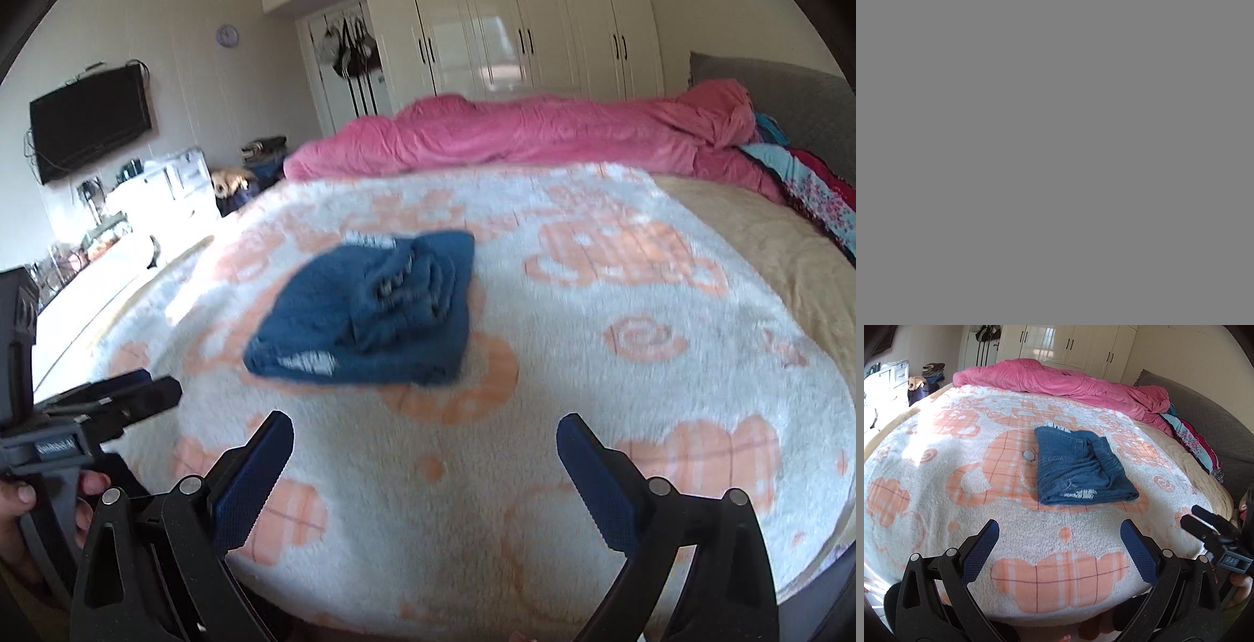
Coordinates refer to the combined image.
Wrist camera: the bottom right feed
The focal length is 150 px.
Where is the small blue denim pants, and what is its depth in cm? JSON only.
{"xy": [1081, 466], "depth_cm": 21.7}
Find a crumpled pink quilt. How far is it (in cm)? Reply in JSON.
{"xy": [1059, 380], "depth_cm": 72.7}
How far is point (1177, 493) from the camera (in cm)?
30.9
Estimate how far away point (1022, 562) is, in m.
0.151
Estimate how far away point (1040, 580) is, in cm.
14.4
